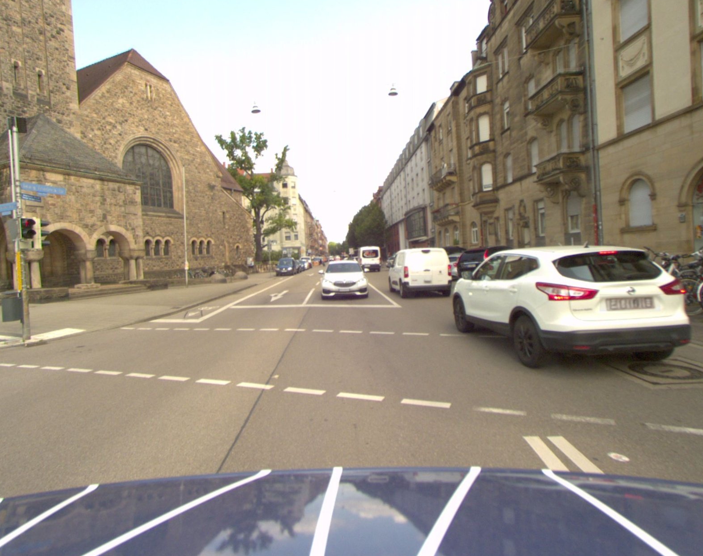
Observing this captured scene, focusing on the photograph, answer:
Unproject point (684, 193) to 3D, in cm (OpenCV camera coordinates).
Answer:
(1106, -281, 1386)

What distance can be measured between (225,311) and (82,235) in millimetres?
12291

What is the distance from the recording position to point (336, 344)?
315 inches

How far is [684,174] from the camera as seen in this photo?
1385 cm

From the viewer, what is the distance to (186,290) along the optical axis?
2391 centimetres

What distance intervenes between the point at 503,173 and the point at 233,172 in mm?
46944

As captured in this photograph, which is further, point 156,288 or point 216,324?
point 156,288

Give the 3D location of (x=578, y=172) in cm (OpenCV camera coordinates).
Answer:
(1041, -486, 1900)

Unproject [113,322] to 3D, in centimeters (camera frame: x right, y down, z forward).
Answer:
(-771, 144, 1292)

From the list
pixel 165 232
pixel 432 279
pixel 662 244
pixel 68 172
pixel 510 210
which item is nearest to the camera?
pixel 432 279

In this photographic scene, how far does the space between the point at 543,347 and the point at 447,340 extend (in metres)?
3.17

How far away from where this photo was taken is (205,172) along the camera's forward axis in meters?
39.9

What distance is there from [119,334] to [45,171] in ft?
45.6

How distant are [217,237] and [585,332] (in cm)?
4067

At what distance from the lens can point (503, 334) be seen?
589 centimetres

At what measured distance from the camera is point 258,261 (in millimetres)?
54709

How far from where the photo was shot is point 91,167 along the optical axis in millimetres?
22233

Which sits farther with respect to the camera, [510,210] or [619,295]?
[510,210]

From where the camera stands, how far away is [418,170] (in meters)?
57.0

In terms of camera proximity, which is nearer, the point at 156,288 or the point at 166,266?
the point at 156,288

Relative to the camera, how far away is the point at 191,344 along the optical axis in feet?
29.7

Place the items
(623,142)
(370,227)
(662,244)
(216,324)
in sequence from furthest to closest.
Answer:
(370,227), (623,142), (662,244), (216,324)

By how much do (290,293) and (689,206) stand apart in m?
15.8
